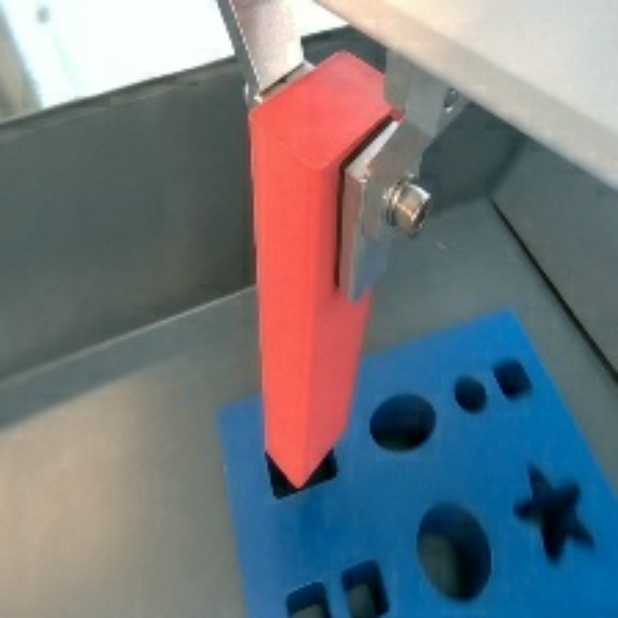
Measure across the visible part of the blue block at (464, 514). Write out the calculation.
Real size ~ 22.8 cm
Edges: (237, 551), (610, 491)
Size in the image = sqrt((610 - 237)**2 + (551 - 491)**2) = 378 px
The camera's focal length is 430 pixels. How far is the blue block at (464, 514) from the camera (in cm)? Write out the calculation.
Distance from the camera = focal length * real size / size in the image = 430 * 22.8 / 378 = 25.9 cm
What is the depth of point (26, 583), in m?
0.29
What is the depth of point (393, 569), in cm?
24.4
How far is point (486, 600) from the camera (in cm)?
23.6
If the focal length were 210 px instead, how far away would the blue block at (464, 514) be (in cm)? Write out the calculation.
Distance from the camera = focal length * real size / size in the image = 210 * 22.8 / 378 = 12.7 cm
